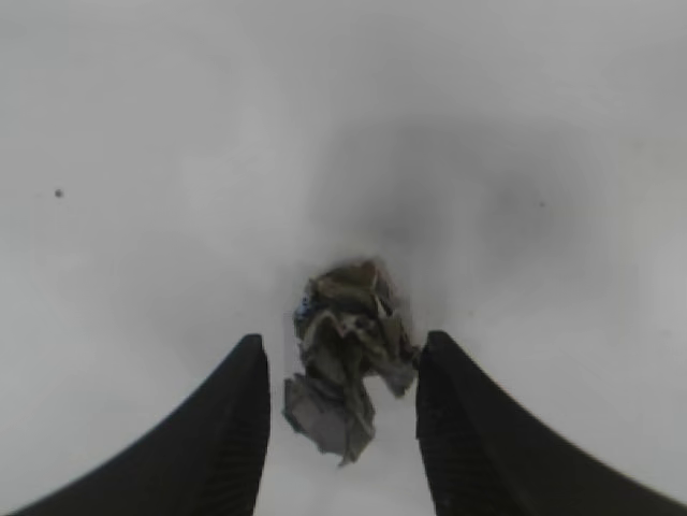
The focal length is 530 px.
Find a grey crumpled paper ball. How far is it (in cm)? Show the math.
Location: (344, 367)
Edge pixels: (341, 457), (364, 261)
Apparent span = √((364 − 341)² + (457 − 261)²) = 197 px
Real span ≈ 4.4 cm
Depth = focal length × real span / apparent span = 530 × 4.4 / 197 = 11.8 cm
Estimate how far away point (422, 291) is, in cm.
13.5
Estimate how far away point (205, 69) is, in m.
0.116
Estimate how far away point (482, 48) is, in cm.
11.3
